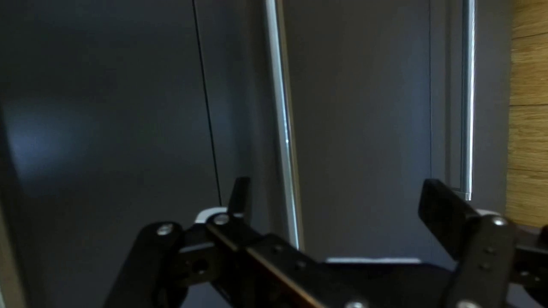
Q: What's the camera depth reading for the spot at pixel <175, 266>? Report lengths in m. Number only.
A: 0.098
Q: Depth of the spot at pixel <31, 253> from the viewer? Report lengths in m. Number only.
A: 0.152
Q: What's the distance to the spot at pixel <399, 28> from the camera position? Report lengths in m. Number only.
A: 0.339
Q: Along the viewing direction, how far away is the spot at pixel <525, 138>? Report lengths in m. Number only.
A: 0.654
